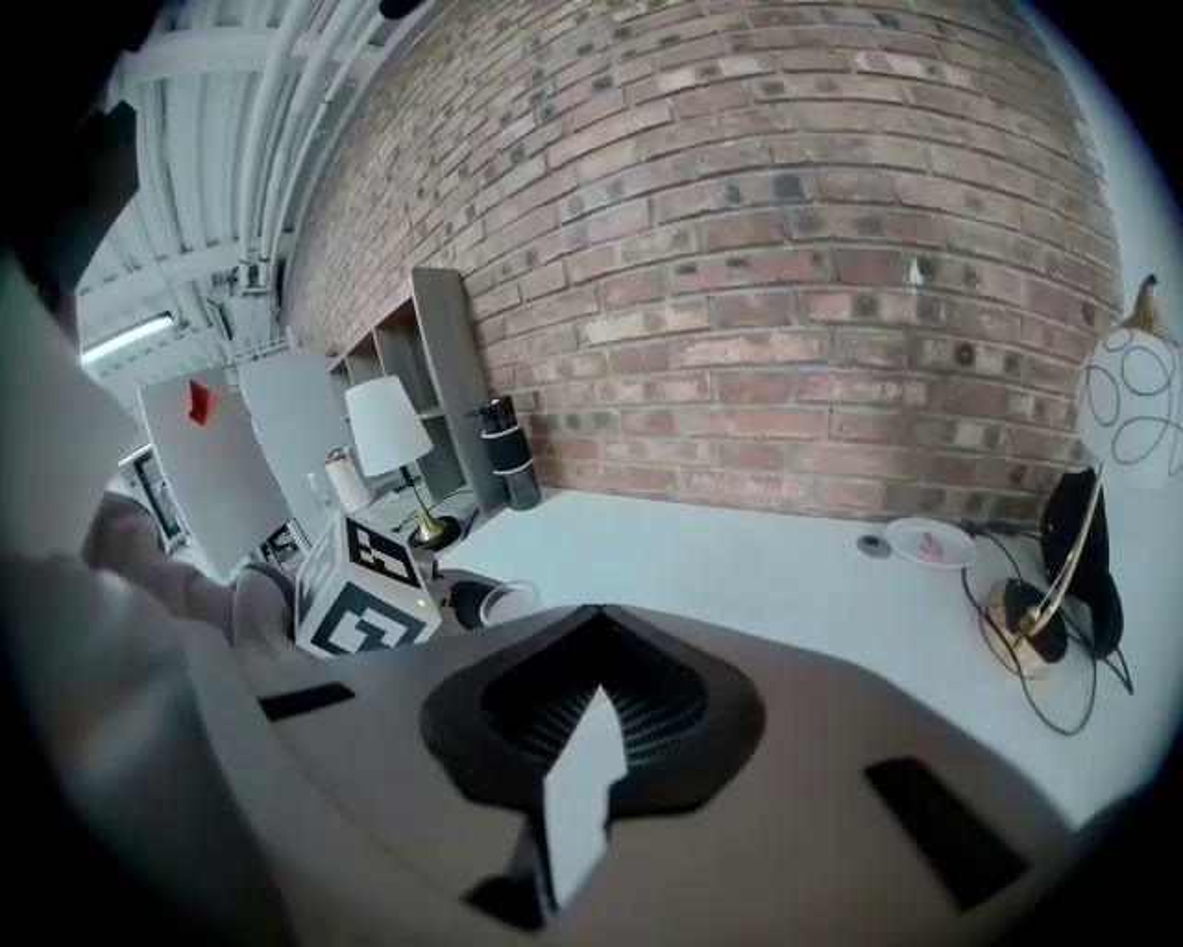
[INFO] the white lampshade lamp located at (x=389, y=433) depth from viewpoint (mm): 457
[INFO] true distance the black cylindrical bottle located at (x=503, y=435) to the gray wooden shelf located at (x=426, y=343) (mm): 264
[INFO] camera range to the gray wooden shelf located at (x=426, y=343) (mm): 504
